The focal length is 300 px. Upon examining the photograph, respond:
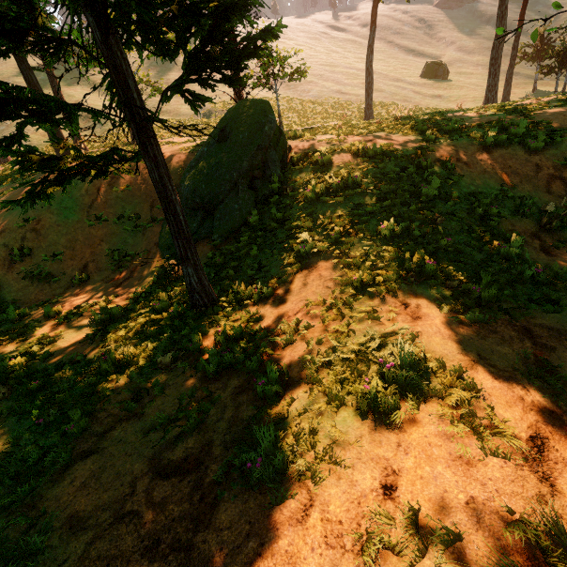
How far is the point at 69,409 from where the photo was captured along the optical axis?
199 inches

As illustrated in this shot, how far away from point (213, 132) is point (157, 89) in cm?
1742

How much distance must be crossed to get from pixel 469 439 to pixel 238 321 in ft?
15.8

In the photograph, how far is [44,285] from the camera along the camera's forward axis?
36.4ft

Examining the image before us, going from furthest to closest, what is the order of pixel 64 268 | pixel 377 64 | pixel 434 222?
pixel 377 64, pixel 64 268, pixel 434 222

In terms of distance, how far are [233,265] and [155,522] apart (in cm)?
667

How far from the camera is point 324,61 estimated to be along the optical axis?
158ft

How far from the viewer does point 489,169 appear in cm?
966

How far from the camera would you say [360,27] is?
7682 cm

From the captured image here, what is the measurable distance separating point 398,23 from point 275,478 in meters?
102

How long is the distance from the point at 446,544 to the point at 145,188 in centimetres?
1363

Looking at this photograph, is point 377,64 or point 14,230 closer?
point 14,230

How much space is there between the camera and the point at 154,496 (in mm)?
3503

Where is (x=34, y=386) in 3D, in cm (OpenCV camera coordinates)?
(-457, 188, 561)

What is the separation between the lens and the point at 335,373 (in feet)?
14.8

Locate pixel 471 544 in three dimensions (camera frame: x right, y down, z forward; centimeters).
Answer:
(141, 196, 227)

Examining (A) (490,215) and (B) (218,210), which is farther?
(B) (218,210)

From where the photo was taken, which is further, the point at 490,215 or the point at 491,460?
the point at 490,215

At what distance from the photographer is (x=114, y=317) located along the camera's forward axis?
8141 millimetres

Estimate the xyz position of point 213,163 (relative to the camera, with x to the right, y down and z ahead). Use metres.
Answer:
(-2.49, -4.28, 10.68)

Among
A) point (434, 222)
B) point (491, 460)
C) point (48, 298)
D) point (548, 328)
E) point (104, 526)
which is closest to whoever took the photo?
point (491, 460)

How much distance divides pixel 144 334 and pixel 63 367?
1.59m

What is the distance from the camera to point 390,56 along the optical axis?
213 ft
